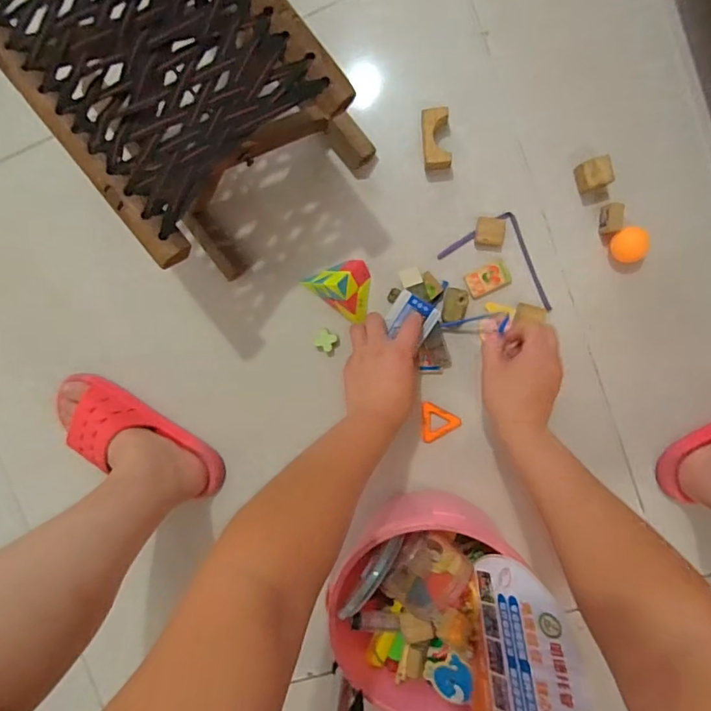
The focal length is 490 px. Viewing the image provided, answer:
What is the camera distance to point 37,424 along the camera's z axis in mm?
677

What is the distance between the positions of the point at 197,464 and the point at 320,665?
0.327 metres

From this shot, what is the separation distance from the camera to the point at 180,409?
65.9cm

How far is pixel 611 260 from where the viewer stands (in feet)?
1.882

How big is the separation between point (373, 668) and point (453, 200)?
547 mm

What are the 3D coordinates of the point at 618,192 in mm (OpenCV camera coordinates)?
(306, -190, 565)

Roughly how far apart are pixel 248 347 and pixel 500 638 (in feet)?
1.440

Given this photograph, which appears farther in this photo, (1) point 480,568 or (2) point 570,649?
(1) point 480,568

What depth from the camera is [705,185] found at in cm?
55.2

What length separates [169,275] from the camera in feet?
2.095

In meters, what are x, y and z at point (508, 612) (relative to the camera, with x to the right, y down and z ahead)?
(0.151, 0.253, 0.480)

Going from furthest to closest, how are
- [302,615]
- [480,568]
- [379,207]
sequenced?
[379,207], [480,568], [302,615]

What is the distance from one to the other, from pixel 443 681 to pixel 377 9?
2.465 feet

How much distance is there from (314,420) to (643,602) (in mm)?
404

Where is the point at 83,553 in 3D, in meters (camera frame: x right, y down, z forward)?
(-0.233, 0.170, 0.416)

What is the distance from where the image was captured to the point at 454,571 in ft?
1.714

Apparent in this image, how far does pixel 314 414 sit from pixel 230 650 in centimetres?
39.3

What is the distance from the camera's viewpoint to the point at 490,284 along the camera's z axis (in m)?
0.589

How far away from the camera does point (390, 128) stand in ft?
1.907

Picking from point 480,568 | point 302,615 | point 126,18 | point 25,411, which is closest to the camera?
point 302,615

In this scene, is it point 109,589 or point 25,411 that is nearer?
point 109,589

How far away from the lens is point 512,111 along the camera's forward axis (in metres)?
0.573

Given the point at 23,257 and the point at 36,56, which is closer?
the point at 36,56
